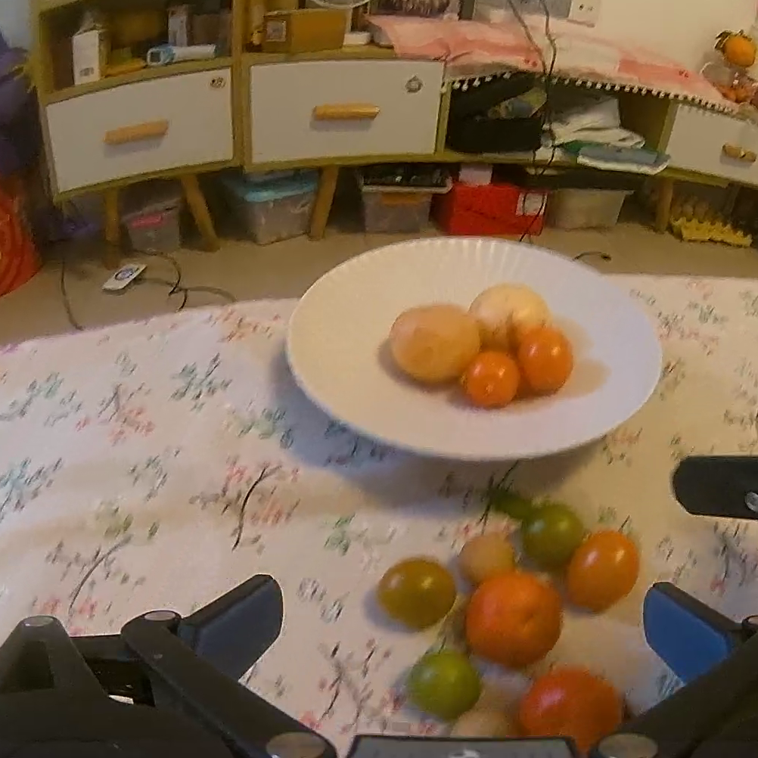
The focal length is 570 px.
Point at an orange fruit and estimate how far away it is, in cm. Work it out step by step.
Position in the image: (516, 614)
Opposite edges: (468, 603), (559, 634)
Size in pixels = √((559 - 468)² + (634 - 603)²) = 96 px
True size ≈ 3.8 cm
Depth = focal length · true size / size in pixels = 570 · 3.8 / 96 = 22.6 cm
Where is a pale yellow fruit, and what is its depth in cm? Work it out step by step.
Position in the image: (432, 340)
Opposite edges: (391, 350), (479, 337)
Size in pixels = √((479 - 391)² + (350 - 337)²) = 89 px
True size ≈ 4.9 cm
Depth = focal length · true size / size in pixels = 570 · 4.9 / 89 = 31.4 cm
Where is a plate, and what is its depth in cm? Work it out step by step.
Position in the image: (343, 317)
Opposite edges: (289, 329), (660, 370)
Size in pixels = √((660 - 289)² + (370 - 329)²) = 373 px
True size ≈ 20.5 cm
Depth = focal length · true size / size in pixels = 570 · 20.5 / 373 = 31.3 cm
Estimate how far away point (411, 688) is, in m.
0.194
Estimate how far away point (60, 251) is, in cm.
95.6
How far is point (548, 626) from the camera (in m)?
0.210
